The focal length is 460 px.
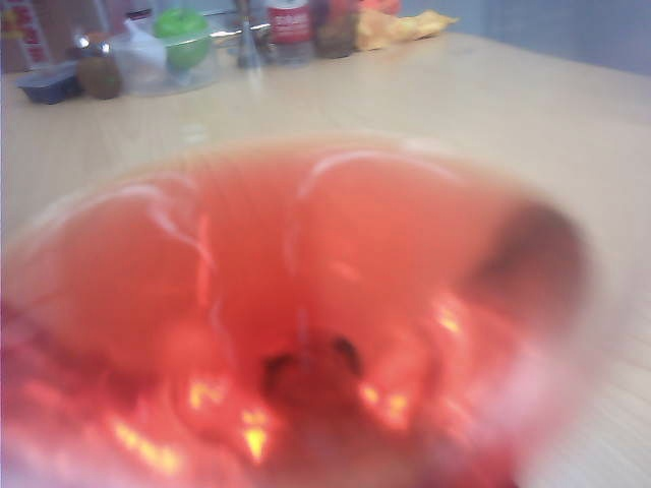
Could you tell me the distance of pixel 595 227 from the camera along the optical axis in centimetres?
28.6

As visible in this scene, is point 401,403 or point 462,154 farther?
point 462,154

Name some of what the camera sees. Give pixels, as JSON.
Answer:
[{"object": "blurred red bowl", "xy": [296, 325]}]

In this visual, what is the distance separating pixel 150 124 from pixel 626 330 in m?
0.522

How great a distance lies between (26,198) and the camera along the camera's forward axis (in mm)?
398

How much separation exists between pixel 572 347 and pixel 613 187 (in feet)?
0.567

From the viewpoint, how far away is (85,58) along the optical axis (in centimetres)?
66.4

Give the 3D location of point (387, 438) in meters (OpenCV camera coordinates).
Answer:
(0.022, 0.077, 0.182)

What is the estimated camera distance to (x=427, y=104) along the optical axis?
53.0 centimetres

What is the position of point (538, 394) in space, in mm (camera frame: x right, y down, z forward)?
(85, 62, 190)

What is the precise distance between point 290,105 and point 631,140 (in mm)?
364

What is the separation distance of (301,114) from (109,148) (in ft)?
0.693

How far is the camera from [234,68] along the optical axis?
789 millimetres

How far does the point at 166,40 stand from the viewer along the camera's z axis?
0.649 m

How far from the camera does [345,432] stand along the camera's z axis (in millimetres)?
187

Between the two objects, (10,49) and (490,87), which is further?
(10,49)

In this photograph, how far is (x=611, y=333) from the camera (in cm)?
21.1

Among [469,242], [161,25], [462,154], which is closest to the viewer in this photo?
[469,242]
